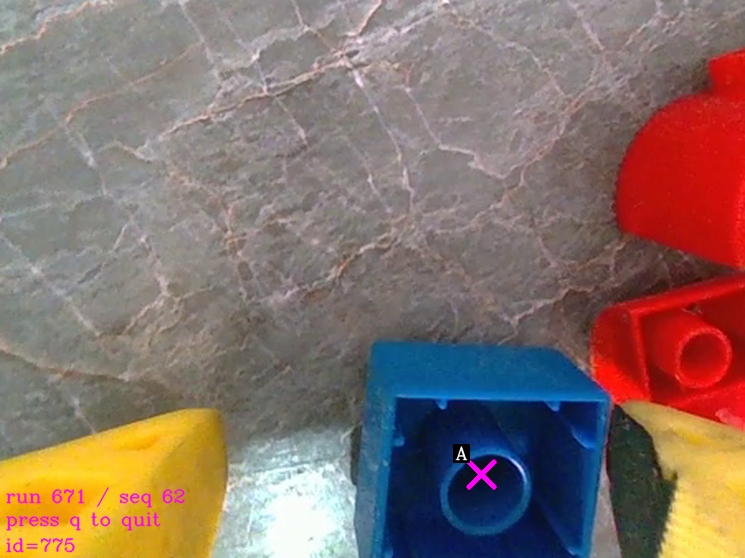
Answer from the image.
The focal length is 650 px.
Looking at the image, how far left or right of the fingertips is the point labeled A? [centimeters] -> 1.1 cm to the right
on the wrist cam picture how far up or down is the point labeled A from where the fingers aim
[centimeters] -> 0.8 cm down
